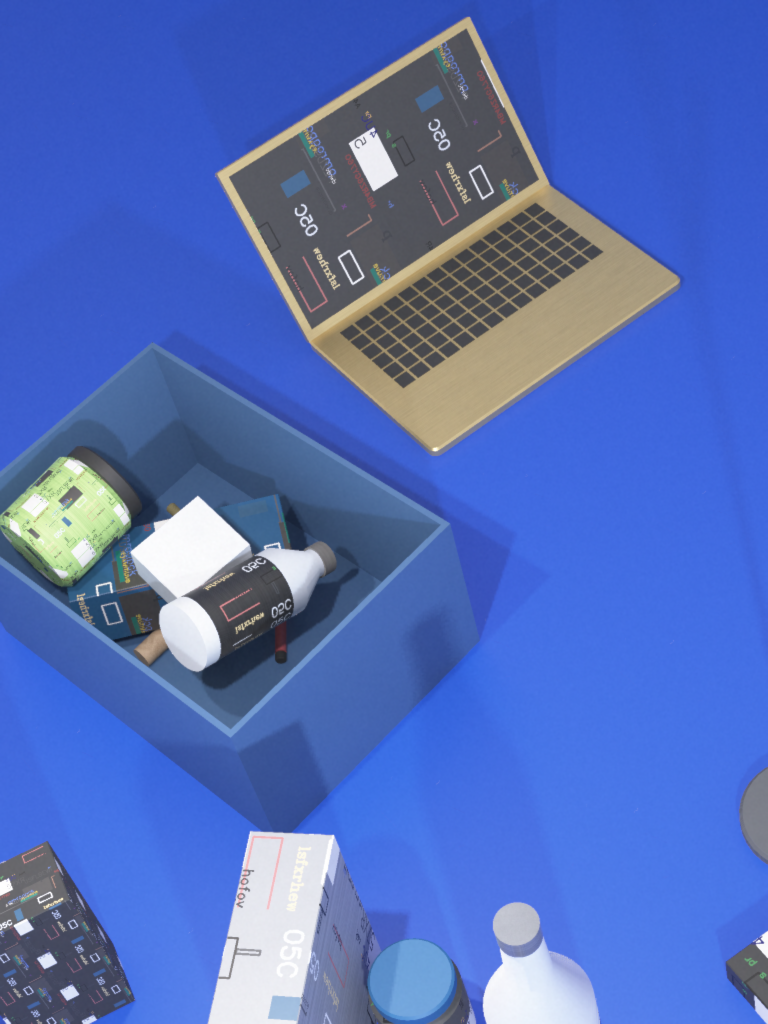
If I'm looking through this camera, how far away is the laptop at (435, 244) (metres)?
about 2.04m
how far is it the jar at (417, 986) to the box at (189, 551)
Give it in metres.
about 0.44m
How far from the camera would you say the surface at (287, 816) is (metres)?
about 1.63m
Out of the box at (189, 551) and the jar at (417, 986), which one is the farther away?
the box
